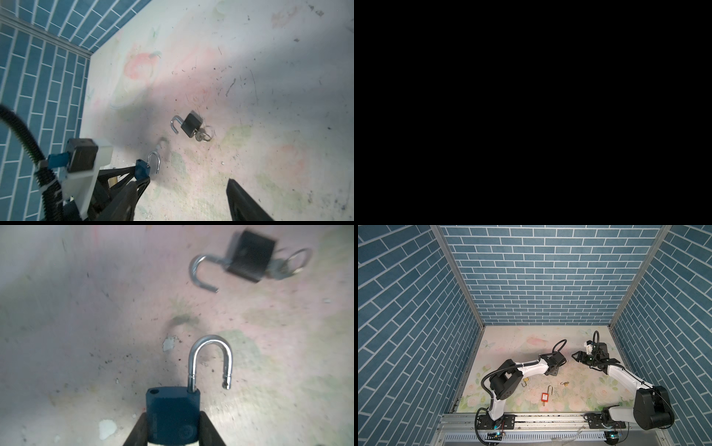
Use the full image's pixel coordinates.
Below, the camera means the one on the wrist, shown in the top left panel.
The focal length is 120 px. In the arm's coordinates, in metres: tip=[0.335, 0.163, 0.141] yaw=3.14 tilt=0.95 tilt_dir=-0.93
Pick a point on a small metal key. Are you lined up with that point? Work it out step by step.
Small metal key: pixel (199, 136)
Spot straight below the gripper: (230, 167)
Offset right in the image ≈ -0.048 m
Offset up in the image ≈ 0.046 m
Image right, in the arm's axes = (cos(yaw), sin(yaw)) = (cos(3.14), sin(3.14)) = (-1.000, 0.002)
Image up, in the arm's axes = (-sin(yaw), cos(yaw)) = (-0.002, -1.000)
Move = offset right * image right + offset up * image up = -0.048 * (-1.000, 0.002) + 0.046 * (-0.002, -1.000) = (0.048, -0.046) m
Target = tip + move = (0.335, 0.163) + (0.048, -0.046) = (0.383, 0.117) m
Length of the move = sqrt(0.048^2 + (-0.046)^2) = 0.066 m
Lined up (within 0.02 m)? 0.066 >= 0.02, so no
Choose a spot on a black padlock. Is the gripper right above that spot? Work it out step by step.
Black padlock: pixel (191, 124)
Spot straight below the gripper: (230, 167)
Offset right in the image ≈ -0.056 m
Offset up in the image ≈ 0.065 m
Image right, in the arm's axes = (cos(yaw), sin(yaw)) = (cos(3.14), sin(3.14)) = (-1.000, 0.002)
Image up, in the arm's axes = (-sin(yaw), cos(yaw)) = (-0.002, -1.000)
Move = offset right * image right + offset up * image up = -0.056 * (-1.000, 0.002) + 0.065 * (-0.002, -1.000) = (0.056, -0.065) m
Target = tip + move = (0.335, 0.163) + (0.056, -0.065) = (0.391, 0.098) m
Length of the move = sqrt(0.056^2 + (-0.065)^2) = 0.086 m
Lined up (within 0.02 m)? 0.086 >= 0.02, so no
